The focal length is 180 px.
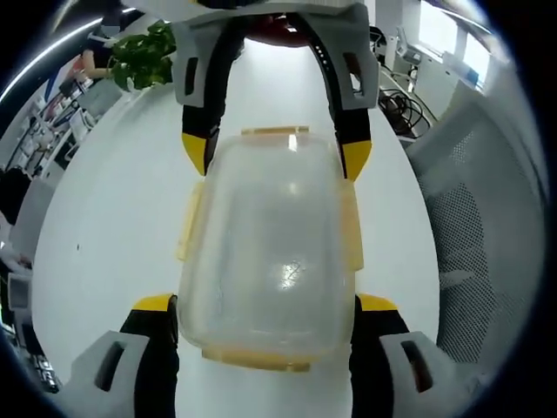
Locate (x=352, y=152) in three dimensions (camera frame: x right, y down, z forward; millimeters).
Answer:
(53, -40, 114)

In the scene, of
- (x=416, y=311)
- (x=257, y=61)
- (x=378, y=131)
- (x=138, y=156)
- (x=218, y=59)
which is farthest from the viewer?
(x=257, y=61)

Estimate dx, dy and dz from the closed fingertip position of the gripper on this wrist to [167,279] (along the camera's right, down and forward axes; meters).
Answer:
(-0.118, 0.026, 0.050)

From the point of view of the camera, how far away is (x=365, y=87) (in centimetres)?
7.9

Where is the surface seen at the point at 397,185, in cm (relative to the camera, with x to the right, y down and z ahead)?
(15.7, -3.2, 19.5)

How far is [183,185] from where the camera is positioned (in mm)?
232

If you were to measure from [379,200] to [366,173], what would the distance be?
1.58 inches

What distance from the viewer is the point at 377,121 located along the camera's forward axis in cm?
25.6

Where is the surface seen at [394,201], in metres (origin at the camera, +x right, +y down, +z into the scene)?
(0.145, -0.012, 0.186)

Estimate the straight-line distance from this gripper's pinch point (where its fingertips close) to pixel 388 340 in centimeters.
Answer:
8.9

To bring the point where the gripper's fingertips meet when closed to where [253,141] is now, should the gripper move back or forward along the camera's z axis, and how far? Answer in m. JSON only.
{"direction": "forward", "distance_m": 0.050}

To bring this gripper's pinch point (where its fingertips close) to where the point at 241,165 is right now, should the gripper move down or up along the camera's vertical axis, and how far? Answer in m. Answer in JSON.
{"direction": "up", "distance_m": 0.093}

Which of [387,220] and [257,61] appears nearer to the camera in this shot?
[387,220]

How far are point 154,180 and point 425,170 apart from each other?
41.8cm

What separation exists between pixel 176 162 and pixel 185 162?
0.02 meters

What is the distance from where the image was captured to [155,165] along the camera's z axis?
0.27 metres

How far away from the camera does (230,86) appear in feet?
1.20

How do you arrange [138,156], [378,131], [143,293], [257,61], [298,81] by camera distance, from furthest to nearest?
[257,61]
[298,81]
[138,156]
[378,131]
[143,293]

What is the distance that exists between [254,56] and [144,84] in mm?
406

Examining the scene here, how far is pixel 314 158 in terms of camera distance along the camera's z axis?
0.520 feet

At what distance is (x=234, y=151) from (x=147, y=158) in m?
0.23

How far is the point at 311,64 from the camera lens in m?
0.40

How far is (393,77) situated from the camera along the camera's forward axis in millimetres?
1939

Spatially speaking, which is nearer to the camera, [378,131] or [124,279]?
[124,279]

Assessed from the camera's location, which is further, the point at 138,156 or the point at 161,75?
the point at 161,75

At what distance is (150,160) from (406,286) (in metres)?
0.42

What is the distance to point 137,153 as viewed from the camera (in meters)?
0.29
